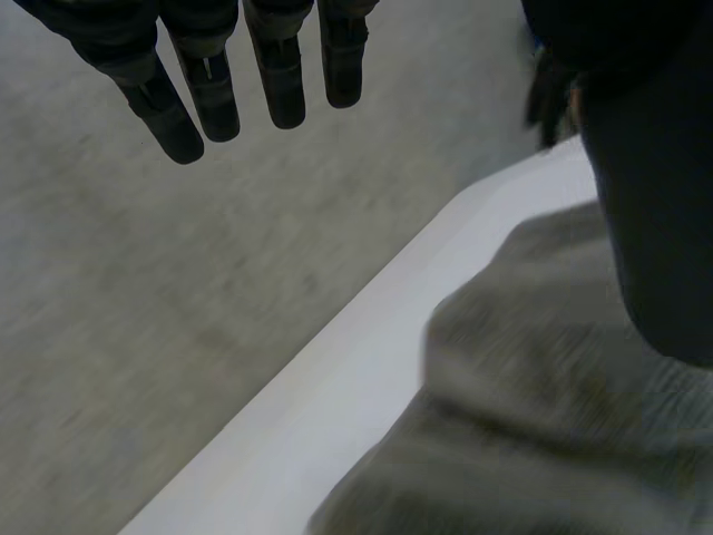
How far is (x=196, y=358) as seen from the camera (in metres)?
0.61

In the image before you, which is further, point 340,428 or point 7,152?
point 7,152

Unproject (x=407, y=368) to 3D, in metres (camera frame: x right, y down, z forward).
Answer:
(0.047, 0.091, 0.411)

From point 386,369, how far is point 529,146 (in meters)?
0.93

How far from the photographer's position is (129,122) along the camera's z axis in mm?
618

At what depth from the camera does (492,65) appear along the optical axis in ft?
3.67

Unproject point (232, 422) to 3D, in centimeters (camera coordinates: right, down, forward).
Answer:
(-17.4, 21.1, 60.5)

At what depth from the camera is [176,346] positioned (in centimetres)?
60.1

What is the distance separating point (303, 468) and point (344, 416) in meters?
0.06

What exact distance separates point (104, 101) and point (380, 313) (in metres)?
0.48

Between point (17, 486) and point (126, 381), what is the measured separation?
0.15m

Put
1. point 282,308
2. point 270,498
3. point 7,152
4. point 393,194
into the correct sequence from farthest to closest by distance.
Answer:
point 393,194 > point 282,308 > point 7,152 > point 270,498

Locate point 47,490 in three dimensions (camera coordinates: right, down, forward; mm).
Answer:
(-357, 253, 499)

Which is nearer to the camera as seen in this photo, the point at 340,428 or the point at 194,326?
the point at 340,428

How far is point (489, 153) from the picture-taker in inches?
41.36

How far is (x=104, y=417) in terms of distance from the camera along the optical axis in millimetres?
541

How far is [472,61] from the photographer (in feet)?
3.53

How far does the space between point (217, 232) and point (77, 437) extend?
32.0 centimetres

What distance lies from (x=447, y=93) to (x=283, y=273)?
604mm

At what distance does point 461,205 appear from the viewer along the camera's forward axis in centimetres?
83.6

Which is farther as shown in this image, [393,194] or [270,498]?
[393,194]

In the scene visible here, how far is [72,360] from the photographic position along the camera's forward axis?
0.53 metres

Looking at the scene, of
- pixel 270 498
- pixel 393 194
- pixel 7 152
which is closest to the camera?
pixel 270 498
